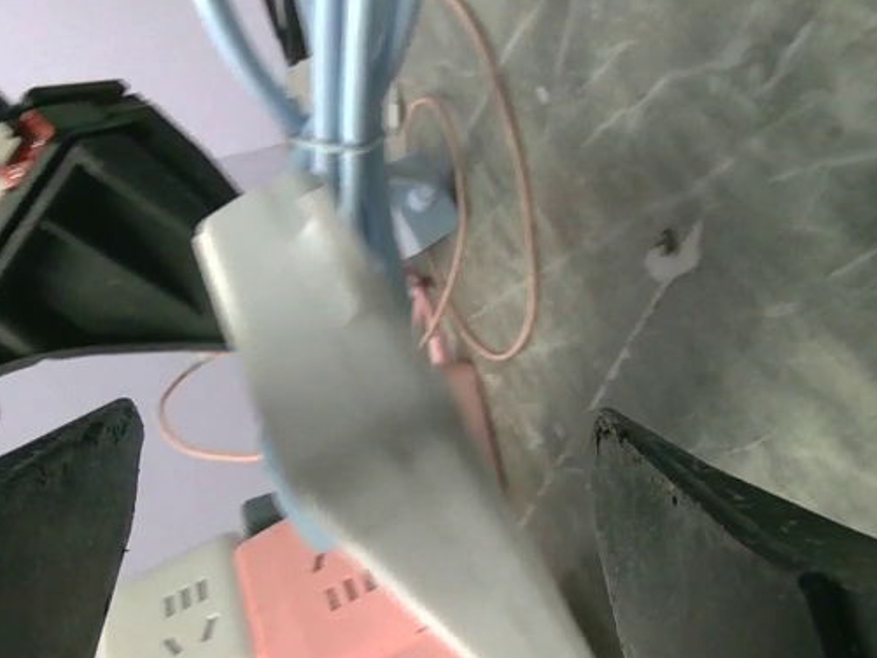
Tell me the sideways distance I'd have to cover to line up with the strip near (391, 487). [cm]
Right: 0.6 cm.
